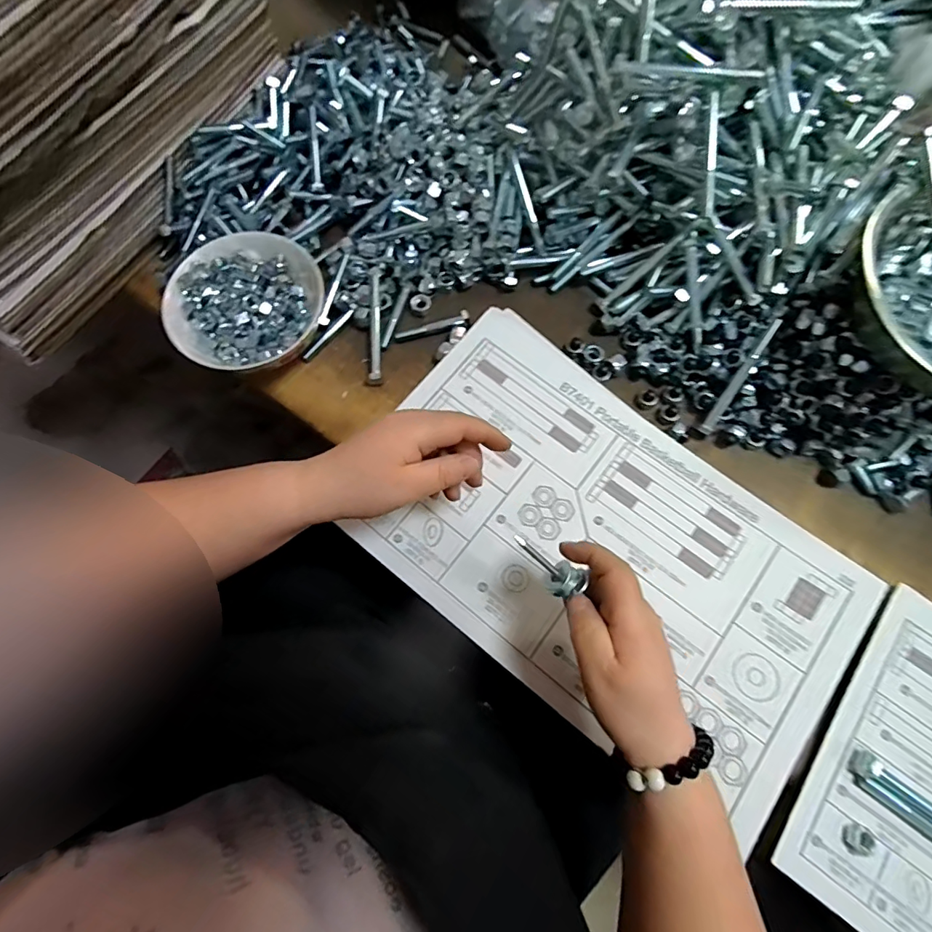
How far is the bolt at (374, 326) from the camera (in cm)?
44.7
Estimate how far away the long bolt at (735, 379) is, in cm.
40.8
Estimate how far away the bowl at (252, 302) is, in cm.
43.3
